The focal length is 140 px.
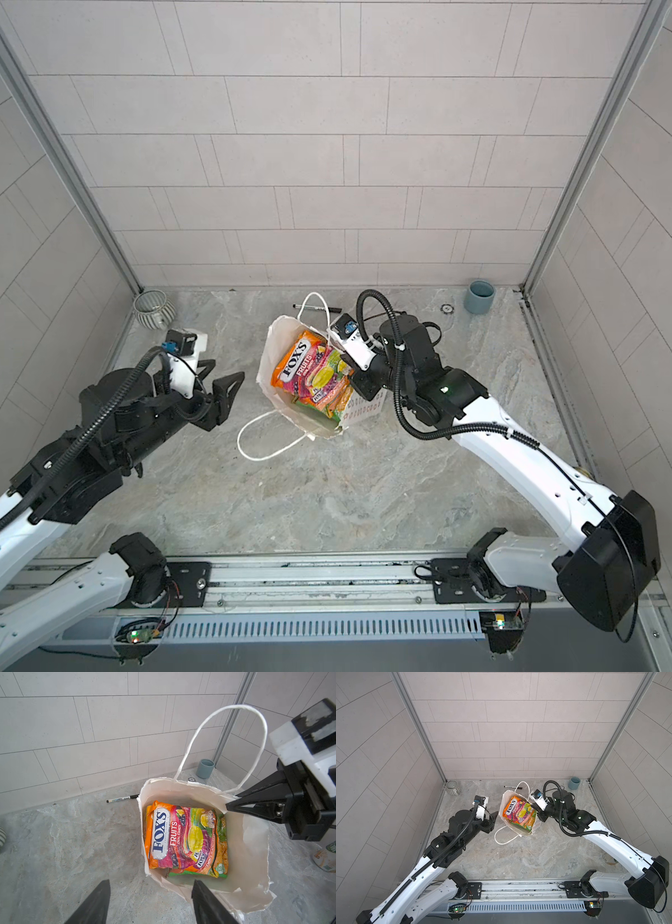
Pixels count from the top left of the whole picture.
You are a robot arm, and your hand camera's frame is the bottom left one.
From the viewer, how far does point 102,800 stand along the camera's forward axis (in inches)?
22.04

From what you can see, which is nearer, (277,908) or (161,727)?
(277,908)

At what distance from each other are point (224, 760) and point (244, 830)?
0.77 metres

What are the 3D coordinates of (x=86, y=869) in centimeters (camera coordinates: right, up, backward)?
(-23.2, -19.2, -36.7)

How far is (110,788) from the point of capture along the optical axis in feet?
2.03

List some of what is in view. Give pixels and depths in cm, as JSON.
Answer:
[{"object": "orange-and-magenta packet", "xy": [174, 838], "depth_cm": 27.3}]

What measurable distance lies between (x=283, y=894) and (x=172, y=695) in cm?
73.0

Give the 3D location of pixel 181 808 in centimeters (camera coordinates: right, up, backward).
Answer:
(2.5, -2.1, -29.3)

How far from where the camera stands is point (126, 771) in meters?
0.68

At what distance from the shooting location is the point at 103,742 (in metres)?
0.54

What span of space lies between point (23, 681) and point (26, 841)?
423 millimetres

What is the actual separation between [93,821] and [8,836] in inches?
10.26

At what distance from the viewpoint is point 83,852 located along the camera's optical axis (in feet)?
1.31

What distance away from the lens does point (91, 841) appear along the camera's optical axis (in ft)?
1.40

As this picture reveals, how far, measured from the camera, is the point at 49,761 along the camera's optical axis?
46.9cm

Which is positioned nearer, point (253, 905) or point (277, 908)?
point (253, 905)

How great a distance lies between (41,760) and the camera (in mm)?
452

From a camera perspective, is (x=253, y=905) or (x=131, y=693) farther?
(x=131, y=693)
